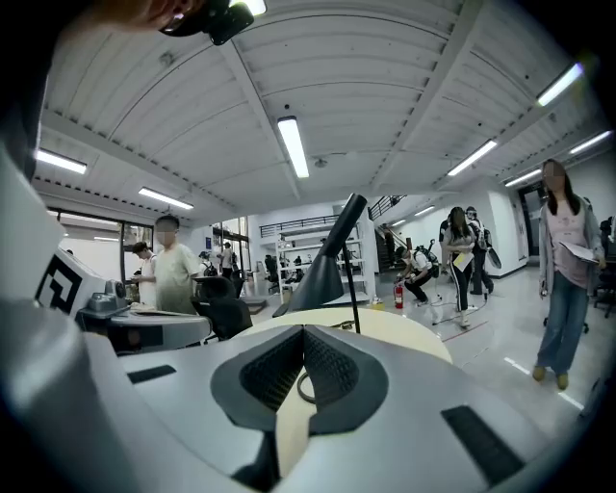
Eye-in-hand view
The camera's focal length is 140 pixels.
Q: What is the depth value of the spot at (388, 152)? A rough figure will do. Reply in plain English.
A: The distance from the camera to the spot at (388, 152) is 86 in.
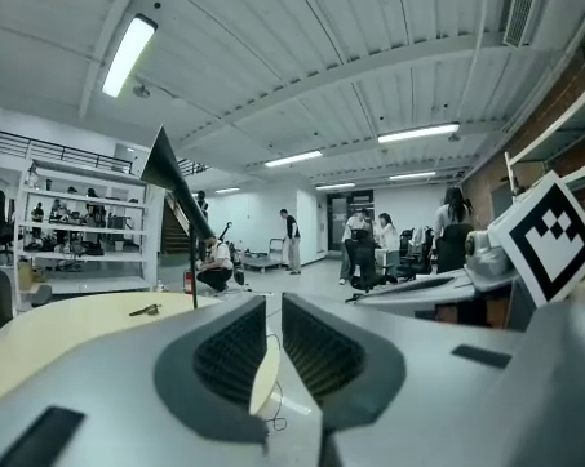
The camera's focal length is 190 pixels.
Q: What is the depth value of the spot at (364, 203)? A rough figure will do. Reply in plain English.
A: The distance from the camera to the spot at (364, 203) is 212 in.
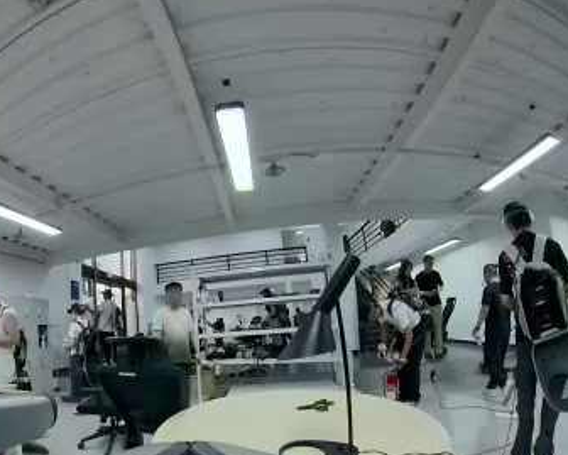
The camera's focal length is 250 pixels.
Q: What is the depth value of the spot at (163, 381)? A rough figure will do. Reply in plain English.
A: The distance from the camera to the spot at (163, 381) is 34 in.
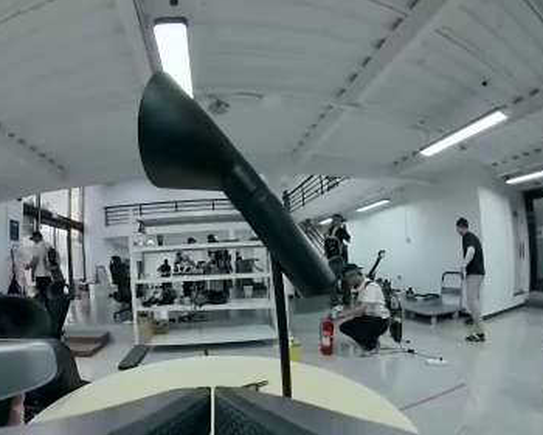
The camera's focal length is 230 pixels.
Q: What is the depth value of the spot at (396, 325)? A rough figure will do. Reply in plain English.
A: The distance from the camera to the spot at (396, 325) is 112 in.
